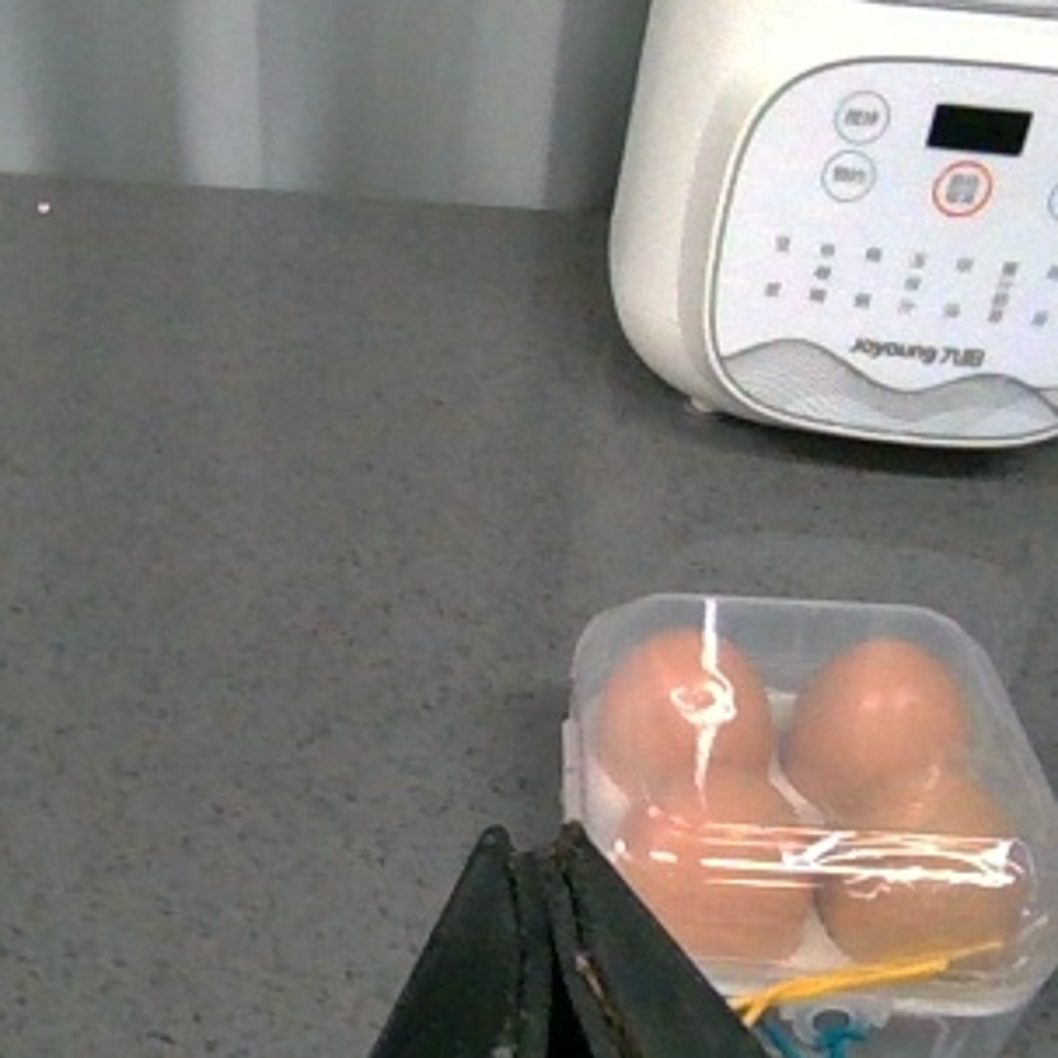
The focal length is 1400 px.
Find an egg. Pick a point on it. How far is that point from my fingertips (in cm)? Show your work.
Where the fingertips would meet: pixel (508, 880), depth ≈ 10.2 cm
Egg: pixel (881, 714), depth ≈ 31.7 cm
Forward = object depth - fingertip depth = 31.7 - 10.2 = 21.5 cm
Right of the fingertips ≈ 10.4 cm
Down from the fingertips ≈ 0.8 cm
Distance = sqrt(forward^2 + right^2 + down^2) = sqrt(21.5^2 + 10.4^2 + 0.8^2) = 23.9 cm
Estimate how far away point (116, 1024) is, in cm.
30.4
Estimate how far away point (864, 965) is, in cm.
27.7
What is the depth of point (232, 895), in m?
0.34
